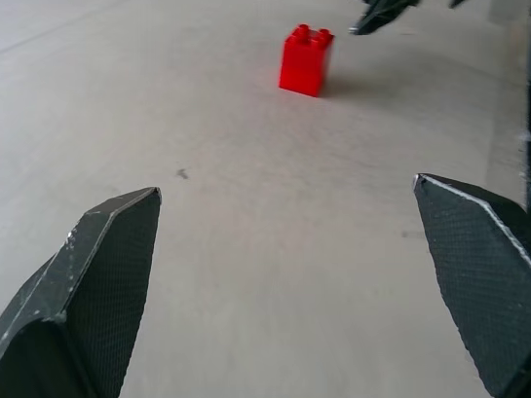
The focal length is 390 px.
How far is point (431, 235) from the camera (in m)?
0.093
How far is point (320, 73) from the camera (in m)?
0.270
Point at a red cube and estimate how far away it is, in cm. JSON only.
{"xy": [306, 48], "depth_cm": 26.7}
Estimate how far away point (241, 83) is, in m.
0.281
